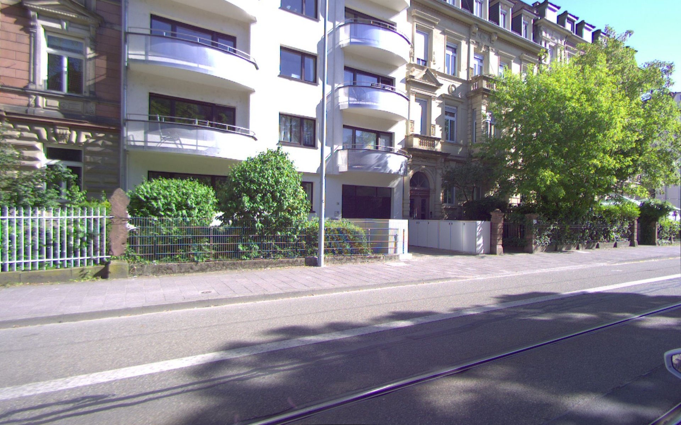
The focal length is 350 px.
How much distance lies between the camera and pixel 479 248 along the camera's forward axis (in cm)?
1401

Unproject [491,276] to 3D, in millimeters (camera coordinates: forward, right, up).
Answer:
(9097, 3871, -1549)

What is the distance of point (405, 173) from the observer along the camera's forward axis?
19167mm

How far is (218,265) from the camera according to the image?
346 inches

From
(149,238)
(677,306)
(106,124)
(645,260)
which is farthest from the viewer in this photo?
(645,260)

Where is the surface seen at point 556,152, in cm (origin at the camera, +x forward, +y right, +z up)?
(1521, 928, 261)

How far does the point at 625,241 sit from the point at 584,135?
354 inches

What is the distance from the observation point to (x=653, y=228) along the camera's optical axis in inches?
888

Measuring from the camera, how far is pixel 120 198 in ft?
25.5

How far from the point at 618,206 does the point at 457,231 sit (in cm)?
1252

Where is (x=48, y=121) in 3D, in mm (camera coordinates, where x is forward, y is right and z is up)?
(11603, -9807, 2999)

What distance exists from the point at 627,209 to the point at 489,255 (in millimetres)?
13715

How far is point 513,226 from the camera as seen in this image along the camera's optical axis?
61.0 feet

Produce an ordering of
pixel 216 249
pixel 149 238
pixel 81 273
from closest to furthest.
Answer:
pixel 81 273
pixel 149 238
pixel 216 249

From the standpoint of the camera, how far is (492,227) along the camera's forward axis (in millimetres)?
14165

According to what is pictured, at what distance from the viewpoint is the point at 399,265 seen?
10019 millimetres

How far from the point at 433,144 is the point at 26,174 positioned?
17744 millimetres

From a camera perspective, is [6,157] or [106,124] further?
[106,124]

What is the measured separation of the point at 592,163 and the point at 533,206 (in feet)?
10.9

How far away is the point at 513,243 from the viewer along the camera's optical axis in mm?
16189

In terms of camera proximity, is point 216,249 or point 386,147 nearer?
point 216,249

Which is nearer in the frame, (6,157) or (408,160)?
(6,157)

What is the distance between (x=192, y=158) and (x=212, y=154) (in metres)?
0.82
